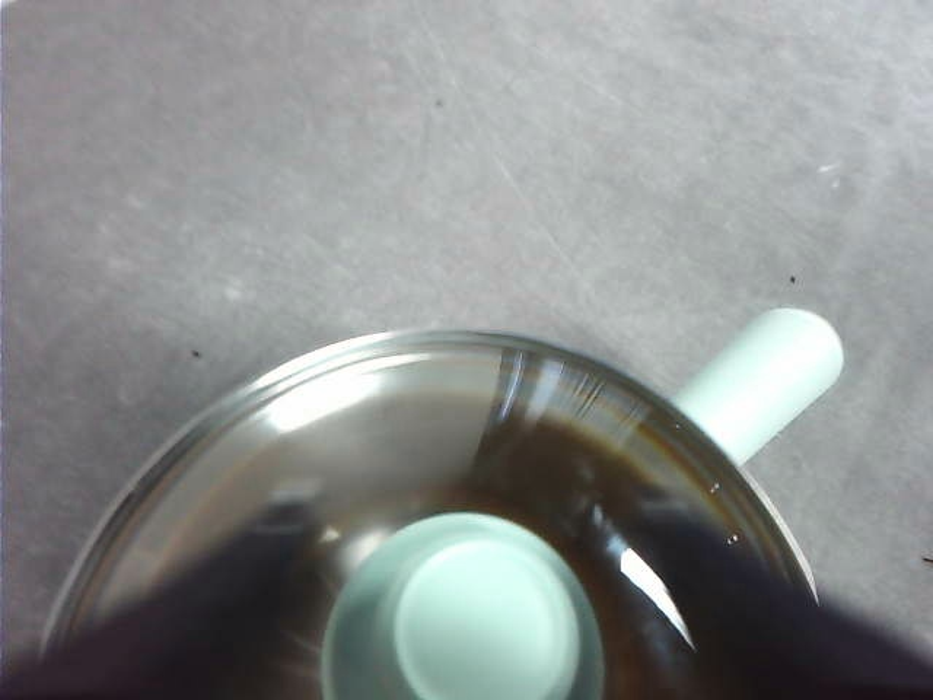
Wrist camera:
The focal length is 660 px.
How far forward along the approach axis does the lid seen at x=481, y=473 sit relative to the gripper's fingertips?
1.6 inches
